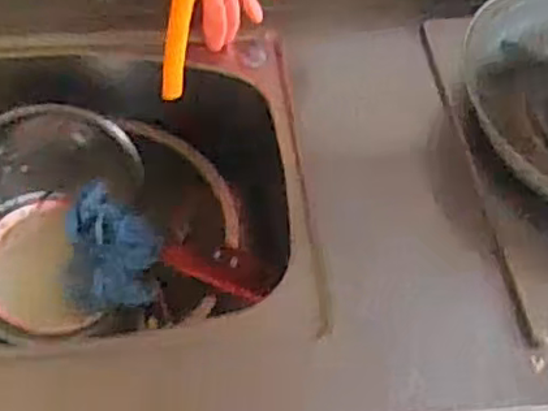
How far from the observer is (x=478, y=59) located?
76.2 centimetres

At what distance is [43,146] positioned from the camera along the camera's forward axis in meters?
0.839

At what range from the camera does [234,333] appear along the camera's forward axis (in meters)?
0.815

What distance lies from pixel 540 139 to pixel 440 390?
26.8 cm

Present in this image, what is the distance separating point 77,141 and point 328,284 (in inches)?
12.72

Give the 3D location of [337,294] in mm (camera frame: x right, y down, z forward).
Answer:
(70, 98, 856)

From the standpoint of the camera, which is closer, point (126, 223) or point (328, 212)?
point (126, 223)

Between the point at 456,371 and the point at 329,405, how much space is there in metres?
0.137

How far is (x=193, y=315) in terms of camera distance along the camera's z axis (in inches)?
29.92

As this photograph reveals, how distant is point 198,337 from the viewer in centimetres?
80.6

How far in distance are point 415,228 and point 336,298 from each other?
0.380 ft

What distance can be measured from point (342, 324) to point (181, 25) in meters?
0.364

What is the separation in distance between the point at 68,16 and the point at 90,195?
28.7cm

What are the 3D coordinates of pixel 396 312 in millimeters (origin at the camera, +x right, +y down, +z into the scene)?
(130, 114, 833)

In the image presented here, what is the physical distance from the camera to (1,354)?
0.728m

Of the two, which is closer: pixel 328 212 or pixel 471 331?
pixel 471 331

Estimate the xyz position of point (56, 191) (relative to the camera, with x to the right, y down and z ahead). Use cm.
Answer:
(-23.9, -1.5, 83.2)

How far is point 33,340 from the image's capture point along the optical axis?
74.5 centimetres

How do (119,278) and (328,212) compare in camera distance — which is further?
(328,212)

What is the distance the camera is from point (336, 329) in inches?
33.44

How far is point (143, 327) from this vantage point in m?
0.753
